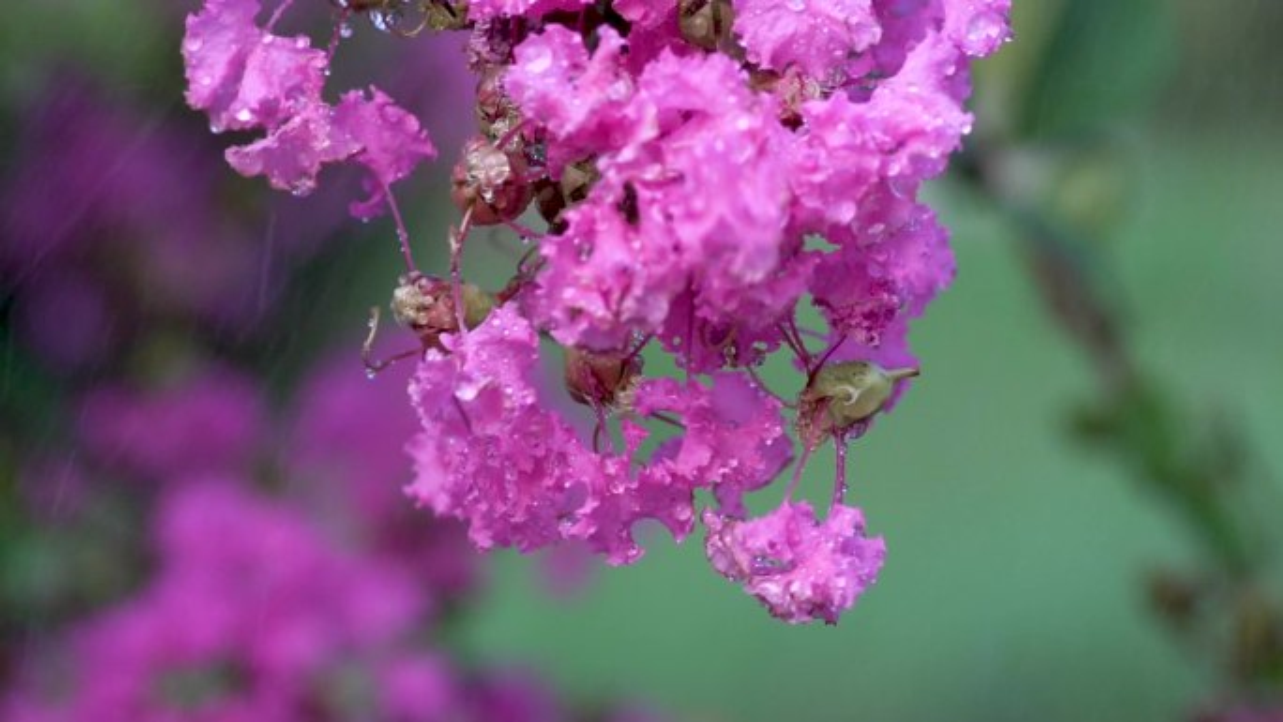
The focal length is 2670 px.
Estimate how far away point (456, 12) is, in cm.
26.9
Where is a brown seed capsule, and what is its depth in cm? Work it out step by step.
Pixel: (845, 398)
Endpoints: (798, 424), (914, 368)
Apparent size = sqrt((914 - 798)^2 + (424 - 368)^2) = 129 px
Physical size ≈ 1.3 cm
Depth = focal length * physical size / apparent size = 2670 * 1.3 / 129 = 26.9 cm
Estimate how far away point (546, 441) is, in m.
0.272
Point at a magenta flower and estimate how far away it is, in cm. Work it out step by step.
Pixel: (798, 559)
Endpoints: (706, 548), (878, 569)
Apparent size = sqrt((878 - 706)^2 + (569 - 548)^2) = 173 px
Physical size ≈ 1.7 cm
Depth = focal length * physical size / apparent size = 2670 * 1.7 / 173 = 26.2 cm
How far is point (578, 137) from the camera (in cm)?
25.2
